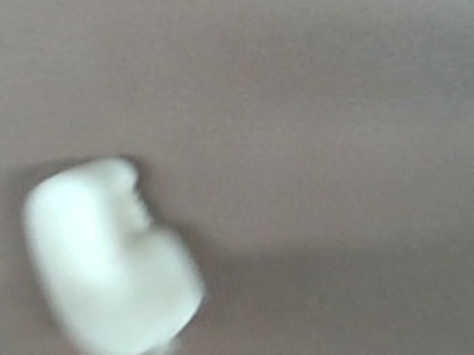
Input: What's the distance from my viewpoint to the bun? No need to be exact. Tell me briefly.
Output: Somewhere near 28 cm.
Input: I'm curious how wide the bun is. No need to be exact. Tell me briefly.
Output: Probably around 5 cm.
